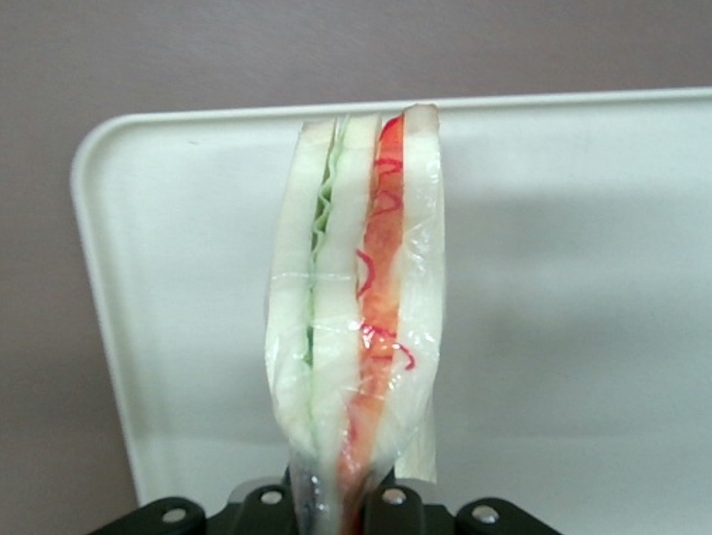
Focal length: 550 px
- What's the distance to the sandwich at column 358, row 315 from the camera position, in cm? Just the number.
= 14.4
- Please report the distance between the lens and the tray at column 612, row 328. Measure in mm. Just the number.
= 263
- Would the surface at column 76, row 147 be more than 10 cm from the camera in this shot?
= yes
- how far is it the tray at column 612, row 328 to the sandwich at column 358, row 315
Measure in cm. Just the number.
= 17.4
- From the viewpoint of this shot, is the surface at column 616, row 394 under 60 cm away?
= yes
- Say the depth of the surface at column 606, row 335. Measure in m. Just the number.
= 0.264
